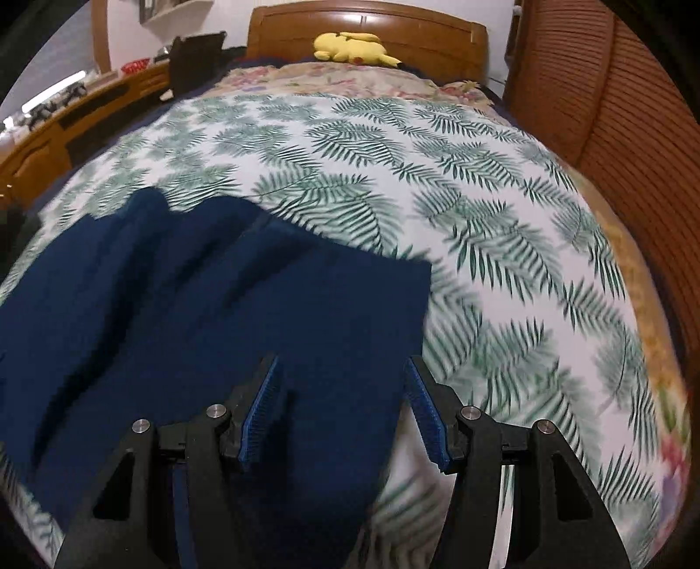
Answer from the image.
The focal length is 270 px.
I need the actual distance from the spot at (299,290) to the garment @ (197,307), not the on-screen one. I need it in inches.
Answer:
3.2 inches
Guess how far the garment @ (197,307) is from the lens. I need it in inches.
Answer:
7.3 inches
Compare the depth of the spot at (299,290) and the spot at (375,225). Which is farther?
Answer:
The spot at (375,225)
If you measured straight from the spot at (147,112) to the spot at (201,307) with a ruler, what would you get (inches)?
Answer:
67.9 inches
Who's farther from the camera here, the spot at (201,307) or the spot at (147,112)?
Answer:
The spot at (147,112)
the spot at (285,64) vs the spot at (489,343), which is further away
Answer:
The spot at (285,64)
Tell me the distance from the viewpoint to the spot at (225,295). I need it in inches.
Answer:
7.6 inches
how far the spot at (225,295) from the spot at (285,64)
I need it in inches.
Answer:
62.1 inches
